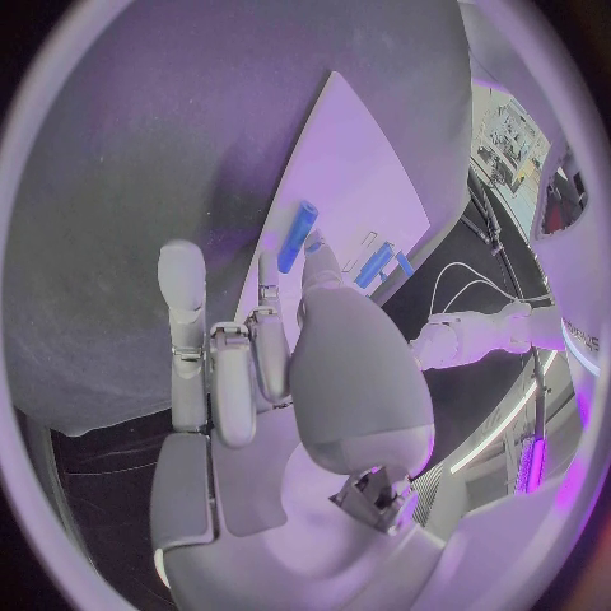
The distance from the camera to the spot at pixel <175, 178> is 6 cm.
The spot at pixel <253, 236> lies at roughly 12 cm from the camera.
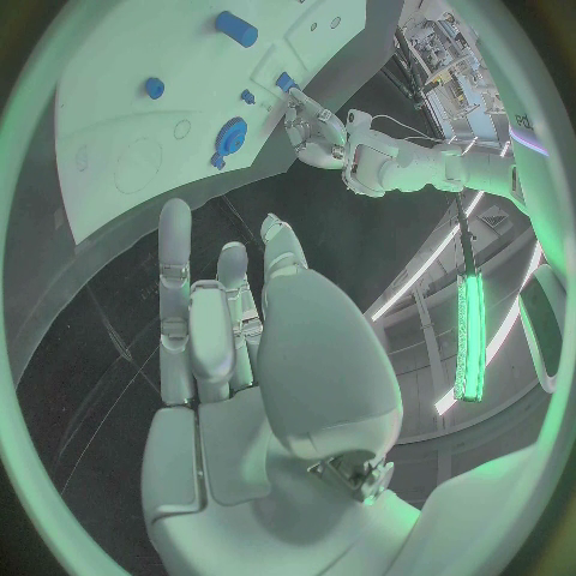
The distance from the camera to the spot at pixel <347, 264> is 103 cm.
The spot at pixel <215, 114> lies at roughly 16 cm from the camera.
